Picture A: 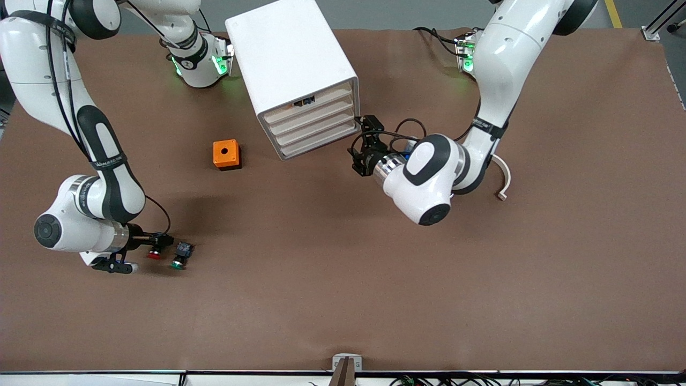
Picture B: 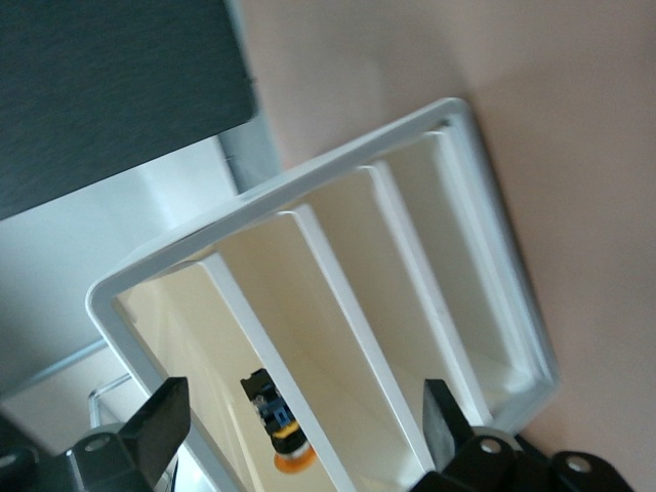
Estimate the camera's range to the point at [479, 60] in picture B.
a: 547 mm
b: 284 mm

b

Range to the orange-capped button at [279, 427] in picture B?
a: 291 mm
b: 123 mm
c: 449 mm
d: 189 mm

a

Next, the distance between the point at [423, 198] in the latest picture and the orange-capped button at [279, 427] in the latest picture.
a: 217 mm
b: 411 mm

a

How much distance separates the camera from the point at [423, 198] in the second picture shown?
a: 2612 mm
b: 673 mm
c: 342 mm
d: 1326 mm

c

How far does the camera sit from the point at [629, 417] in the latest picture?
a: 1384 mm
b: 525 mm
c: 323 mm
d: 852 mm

c

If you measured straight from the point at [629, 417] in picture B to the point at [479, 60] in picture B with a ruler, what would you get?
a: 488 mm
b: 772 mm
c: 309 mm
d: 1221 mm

c

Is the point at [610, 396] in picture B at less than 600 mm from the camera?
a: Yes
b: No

a

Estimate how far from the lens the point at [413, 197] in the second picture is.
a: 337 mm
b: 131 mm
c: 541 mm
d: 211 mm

a

